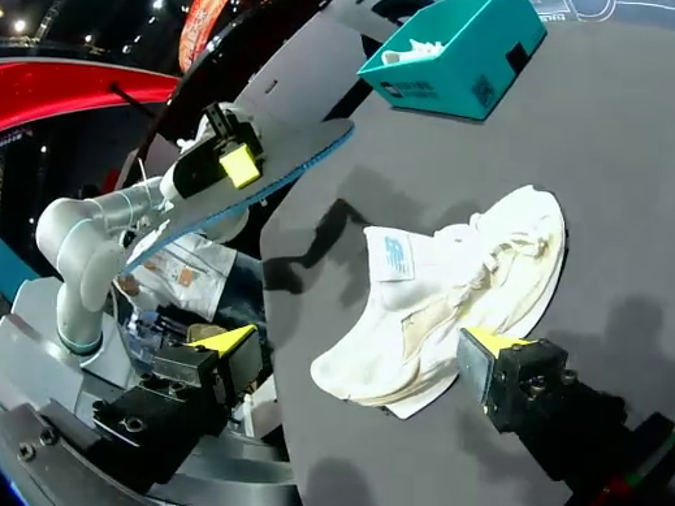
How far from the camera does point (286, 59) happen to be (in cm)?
198.9

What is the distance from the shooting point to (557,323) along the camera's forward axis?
0.187 meters

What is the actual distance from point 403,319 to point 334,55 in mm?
2624

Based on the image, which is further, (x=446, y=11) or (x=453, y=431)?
(x=446, y=11)

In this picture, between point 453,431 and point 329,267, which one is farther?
point 329,267

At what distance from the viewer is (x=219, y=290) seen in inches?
47.78

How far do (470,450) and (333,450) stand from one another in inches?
7.80

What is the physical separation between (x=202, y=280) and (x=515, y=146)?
1.275 m

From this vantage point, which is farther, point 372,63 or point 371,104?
point 371,104

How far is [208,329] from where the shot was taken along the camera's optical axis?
1861mm

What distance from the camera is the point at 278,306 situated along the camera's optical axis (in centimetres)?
63.3

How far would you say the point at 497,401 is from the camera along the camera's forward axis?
68 millimetres

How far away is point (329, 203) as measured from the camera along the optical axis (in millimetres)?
676

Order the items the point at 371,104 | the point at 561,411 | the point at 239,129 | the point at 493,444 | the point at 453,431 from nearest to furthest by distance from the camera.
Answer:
1. the point at 561,411
2. the point at 493,444
3. the point at 453,431
4. the point at 239,129
5. the point at 371,104

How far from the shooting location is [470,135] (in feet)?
1.261

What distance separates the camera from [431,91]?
415 mm

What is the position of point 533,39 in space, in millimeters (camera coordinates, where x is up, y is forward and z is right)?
(395, 298, 363)

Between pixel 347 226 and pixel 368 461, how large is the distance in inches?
16.73

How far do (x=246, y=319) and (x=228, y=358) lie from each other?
1312 mm

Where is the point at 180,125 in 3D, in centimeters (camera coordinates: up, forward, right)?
(116.4, 211.3, -152.6)

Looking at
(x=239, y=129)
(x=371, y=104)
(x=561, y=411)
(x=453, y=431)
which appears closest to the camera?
(x=561, y=411)

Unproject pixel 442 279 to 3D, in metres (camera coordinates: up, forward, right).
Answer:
(-0.020, 0.193, 0.077)

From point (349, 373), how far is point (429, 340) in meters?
0.086
